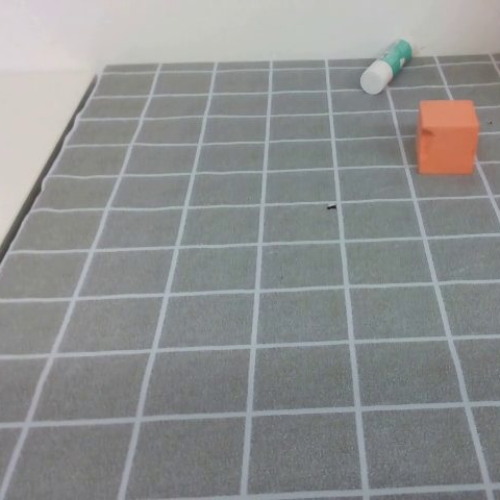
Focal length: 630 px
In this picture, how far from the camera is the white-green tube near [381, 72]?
approximately 20.9 inches
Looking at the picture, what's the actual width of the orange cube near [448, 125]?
approximately 1.5 inches
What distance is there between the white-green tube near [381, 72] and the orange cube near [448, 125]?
approximately 5.5 inches
